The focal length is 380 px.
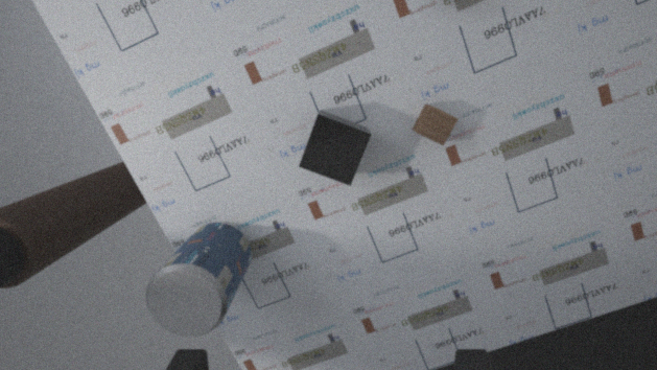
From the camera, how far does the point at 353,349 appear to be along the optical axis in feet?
1.566

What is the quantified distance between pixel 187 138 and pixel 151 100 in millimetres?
52

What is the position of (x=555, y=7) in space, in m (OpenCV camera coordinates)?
(0.219, -0.171, 0.370)

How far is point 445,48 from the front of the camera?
0.382 metres

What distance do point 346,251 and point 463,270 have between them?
138 millimetres

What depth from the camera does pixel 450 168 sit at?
0.414 m

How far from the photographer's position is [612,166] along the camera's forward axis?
410 mm

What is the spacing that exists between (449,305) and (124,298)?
4.853ft

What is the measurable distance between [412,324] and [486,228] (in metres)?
0.147

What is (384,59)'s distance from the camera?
1.267 ft

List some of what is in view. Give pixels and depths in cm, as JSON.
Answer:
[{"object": "can", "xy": [200, 280], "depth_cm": 33.3}, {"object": "cube", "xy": [335, 147], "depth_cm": 35.7}, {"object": "block", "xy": [435, 124], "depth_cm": 37.3}]

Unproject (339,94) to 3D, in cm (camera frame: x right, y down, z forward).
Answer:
(1.2, -9.4, 39.6)

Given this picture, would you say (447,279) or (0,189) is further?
(0,189)

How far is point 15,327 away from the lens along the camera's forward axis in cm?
158.3

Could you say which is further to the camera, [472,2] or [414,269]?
[414,269]

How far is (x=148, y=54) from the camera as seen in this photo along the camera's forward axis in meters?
0.390

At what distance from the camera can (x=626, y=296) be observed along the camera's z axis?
1.476 feet

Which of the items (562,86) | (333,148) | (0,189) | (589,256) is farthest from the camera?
(0,189)
